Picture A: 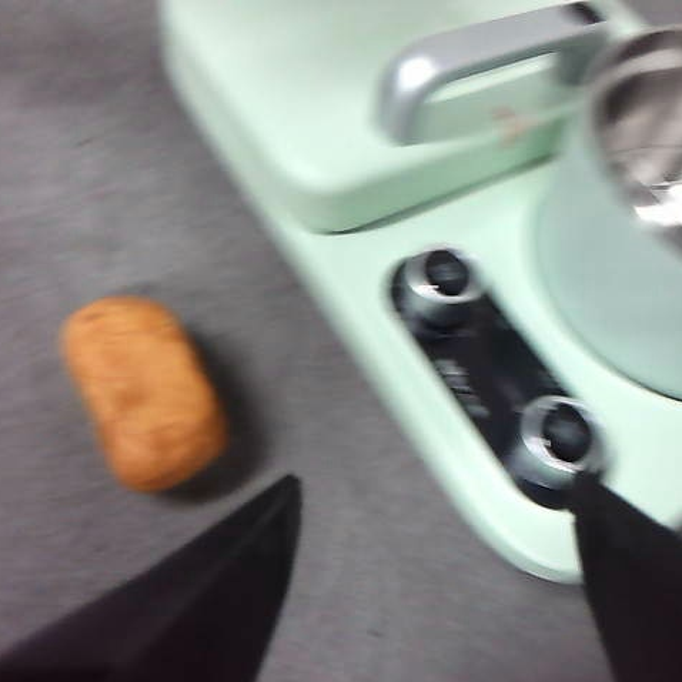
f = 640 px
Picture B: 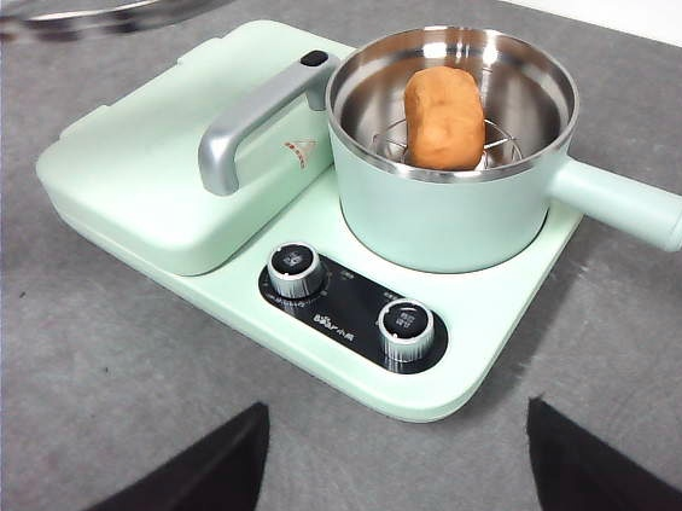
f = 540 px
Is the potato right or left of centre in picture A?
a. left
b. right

a

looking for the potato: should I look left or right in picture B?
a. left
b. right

b

